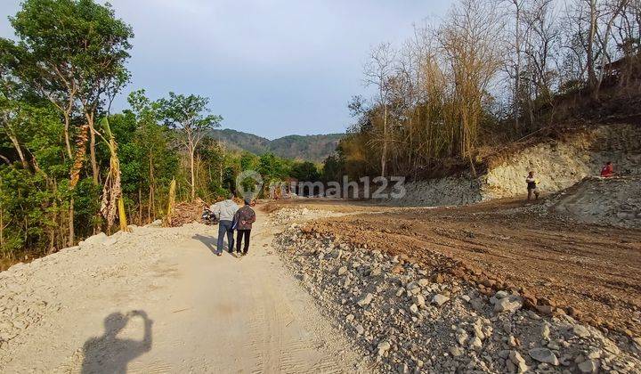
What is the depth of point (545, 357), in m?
2.900
